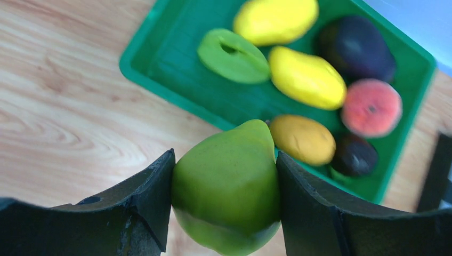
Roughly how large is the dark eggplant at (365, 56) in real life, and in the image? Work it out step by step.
True span ≈ 12.4 cm
Edges: (328, 23), (392, 79)
Span in the image = √((392 − 328)² + (79 − 23)²) = 85 px
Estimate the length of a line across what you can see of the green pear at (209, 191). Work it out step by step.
True span ≈ 5.8 cm
Edges: (171, 196), (278, 184)
Span in the image = √((278 − 171)² + (196 − 184)²) = 108 px
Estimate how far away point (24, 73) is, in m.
0.271
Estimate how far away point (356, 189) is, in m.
0.327
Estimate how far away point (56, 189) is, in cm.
27.5
